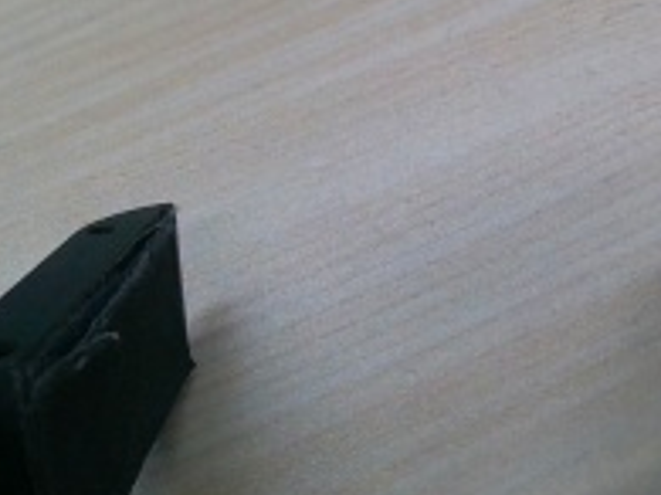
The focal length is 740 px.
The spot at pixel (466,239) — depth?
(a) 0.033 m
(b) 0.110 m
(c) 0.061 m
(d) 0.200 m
(b)

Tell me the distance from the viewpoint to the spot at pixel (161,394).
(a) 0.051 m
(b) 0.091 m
(b)

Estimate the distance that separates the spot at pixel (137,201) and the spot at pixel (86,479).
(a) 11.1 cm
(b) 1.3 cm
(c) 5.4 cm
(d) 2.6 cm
(c)

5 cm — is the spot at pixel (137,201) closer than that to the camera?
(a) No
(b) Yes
(a)

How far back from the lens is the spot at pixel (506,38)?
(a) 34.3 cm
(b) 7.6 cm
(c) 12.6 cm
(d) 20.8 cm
(c)

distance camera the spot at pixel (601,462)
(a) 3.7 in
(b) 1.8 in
(a)

